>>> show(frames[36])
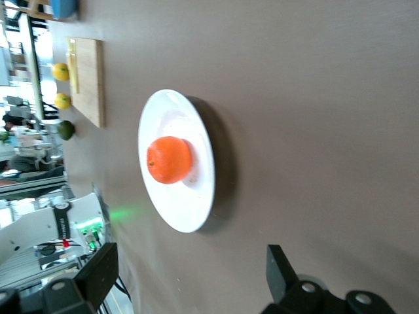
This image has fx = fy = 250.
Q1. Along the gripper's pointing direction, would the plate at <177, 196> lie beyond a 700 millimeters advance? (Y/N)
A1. N

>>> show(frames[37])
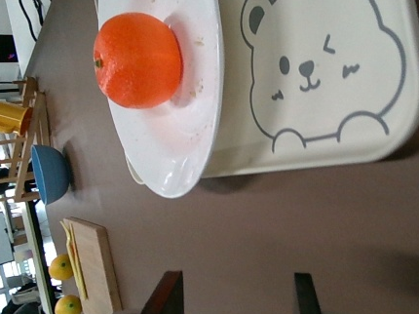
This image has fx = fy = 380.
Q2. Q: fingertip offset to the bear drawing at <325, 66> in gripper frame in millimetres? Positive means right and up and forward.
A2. (43, 102, 46)

